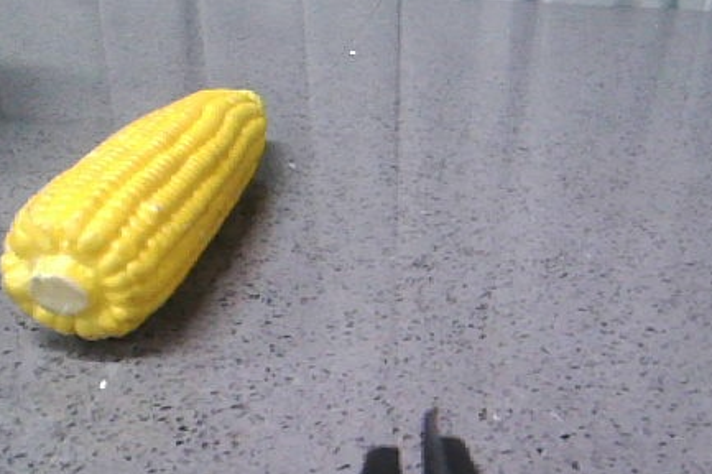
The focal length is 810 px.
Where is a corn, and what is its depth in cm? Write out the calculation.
Position in the image: (137, 211)
Opposite edges: (90, 154), (198, 262)
Size in the image = sqrt((198 - 90)^2 + (262 - 154)^2) = 153 px
Real size: about 5.1 cm
Depth = focal length * real size / size in the image = 810 * 5.1 / 153 = 27.0 cm
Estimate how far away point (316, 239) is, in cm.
32.5
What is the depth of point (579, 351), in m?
0.263
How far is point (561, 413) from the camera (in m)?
0.235
